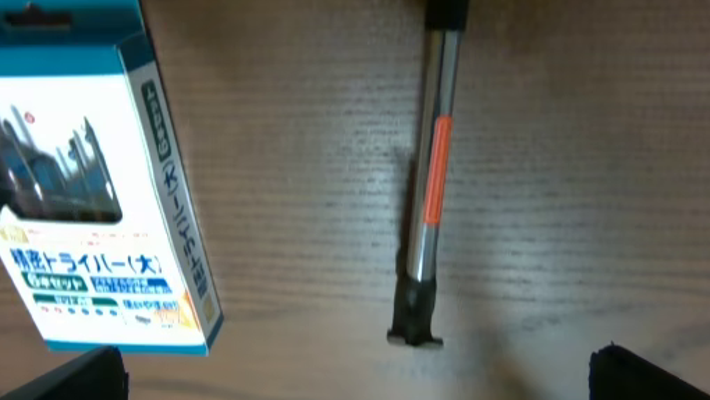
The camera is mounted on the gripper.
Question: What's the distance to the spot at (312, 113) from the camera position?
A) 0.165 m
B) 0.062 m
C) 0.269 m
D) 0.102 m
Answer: A) 0.165 m

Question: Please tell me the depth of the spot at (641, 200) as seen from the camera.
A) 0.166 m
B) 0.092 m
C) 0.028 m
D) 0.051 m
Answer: A) 0.166 m

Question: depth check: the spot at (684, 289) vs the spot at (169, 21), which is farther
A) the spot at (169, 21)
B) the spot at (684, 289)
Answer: B) the spot at (684, 289)

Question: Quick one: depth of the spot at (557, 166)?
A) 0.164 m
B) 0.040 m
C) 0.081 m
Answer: A) 0.164 m

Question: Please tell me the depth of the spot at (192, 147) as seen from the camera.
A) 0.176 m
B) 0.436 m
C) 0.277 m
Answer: A) 0.176 m

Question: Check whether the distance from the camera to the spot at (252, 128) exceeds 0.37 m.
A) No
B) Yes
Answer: A) No

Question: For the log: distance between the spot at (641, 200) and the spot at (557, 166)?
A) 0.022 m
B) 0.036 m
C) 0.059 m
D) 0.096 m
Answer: B) 0.036 m

